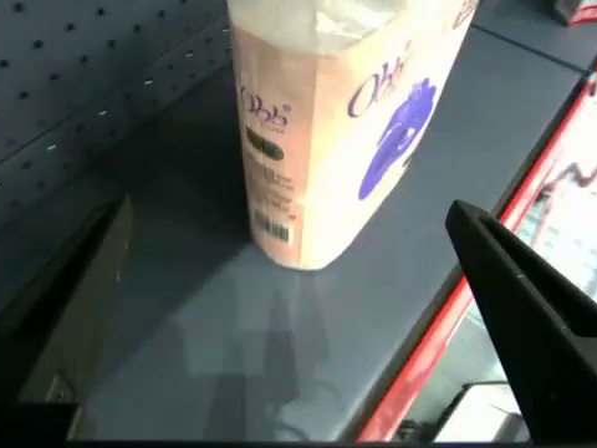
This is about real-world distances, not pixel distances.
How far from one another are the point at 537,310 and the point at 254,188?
176 mm

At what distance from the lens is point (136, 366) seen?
0.897 feet

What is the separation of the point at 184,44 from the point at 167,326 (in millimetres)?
254

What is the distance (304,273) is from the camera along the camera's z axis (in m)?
0.310

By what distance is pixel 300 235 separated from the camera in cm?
25.9

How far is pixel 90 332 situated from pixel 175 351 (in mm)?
203

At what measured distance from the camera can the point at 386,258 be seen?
0.316 meters

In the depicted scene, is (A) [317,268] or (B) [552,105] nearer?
(A) [317,268]

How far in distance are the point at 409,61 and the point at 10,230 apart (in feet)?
1.067

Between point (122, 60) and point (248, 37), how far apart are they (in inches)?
8.96

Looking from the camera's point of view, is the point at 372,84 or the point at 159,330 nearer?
the point at 372,84

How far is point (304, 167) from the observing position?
0.200 meters

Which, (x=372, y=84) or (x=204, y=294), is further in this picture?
(x=204, y=294)

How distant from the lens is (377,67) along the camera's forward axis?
16.7 centimetres

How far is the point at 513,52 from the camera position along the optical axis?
1.466 feet

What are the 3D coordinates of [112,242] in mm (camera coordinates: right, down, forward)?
(-51, 5, 107)

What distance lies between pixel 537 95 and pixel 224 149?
0.989 feet

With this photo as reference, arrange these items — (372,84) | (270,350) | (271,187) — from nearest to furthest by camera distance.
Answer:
1. (372,84)
2. (271,187)
3. (270,350)

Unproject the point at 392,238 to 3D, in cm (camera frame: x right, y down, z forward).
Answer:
(7.1, 1.1, 32.5)

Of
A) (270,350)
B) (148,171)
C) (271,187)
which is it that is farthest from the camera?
(148,171)

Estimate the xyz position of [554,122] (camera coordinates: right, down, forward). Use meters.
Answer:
(0.233, -0.093, 0.401)

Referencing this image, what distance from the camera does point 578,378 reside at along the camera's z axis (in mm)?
77

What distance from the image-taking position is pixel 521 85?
16.48 inches
